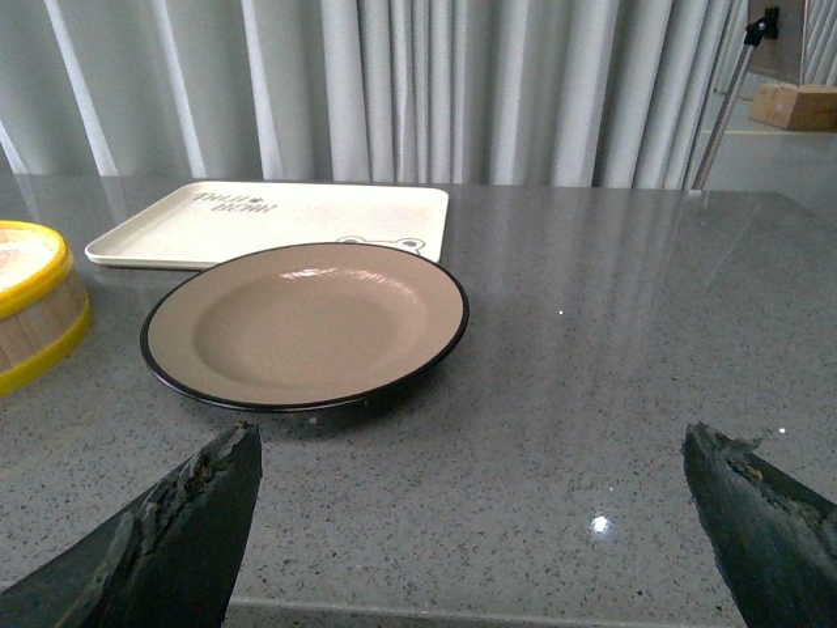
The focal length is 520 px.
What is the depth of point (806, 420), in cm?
33.9
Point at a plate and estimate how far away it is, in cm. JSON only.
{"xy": [307, 327], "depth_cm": 40.4}
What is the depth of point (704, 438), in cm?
9.4
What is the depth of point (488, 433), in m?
0.330
